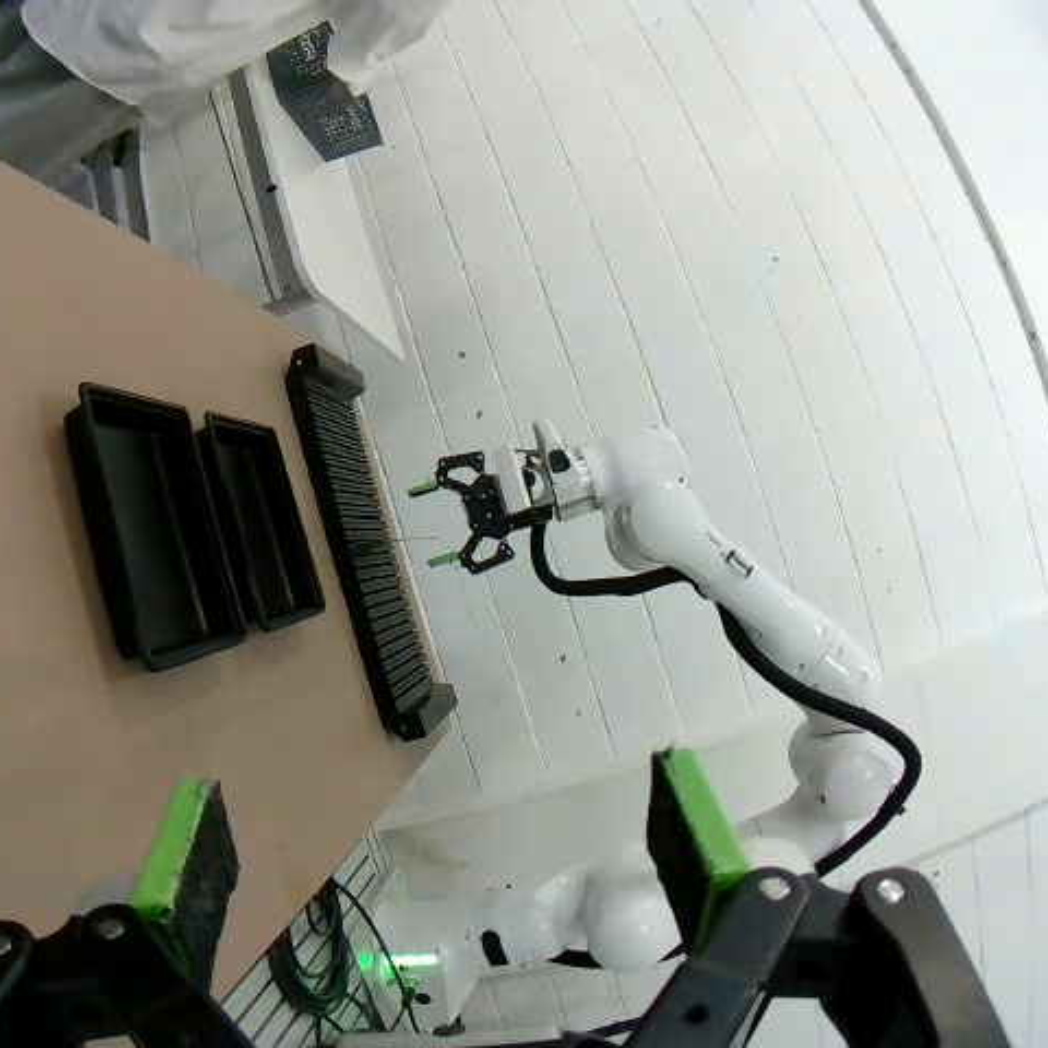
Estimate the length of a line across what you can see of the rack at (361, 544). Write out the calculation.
Real size ~ 47.8 cm
Edges: (311, 346), (425, 736)
Size in pixels = sqrt((425 - 311)**2 + (736 - 346)**2) = 406 px
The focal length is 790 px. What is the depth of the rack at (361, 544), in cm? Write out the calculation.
Depth = focal length * real size / size in pixels = 790 * 47.8 / 406 = 93.0 cm
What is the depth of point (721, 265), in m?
2.002
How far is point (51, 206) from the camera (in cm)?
51.0
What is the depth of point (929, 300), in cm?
185.3
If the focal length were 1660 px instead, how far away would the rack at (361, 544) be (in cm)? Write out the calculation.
Depth = focal length * real size / size in pixels = 1660 * 47.8 / 406 = 195.4 cm
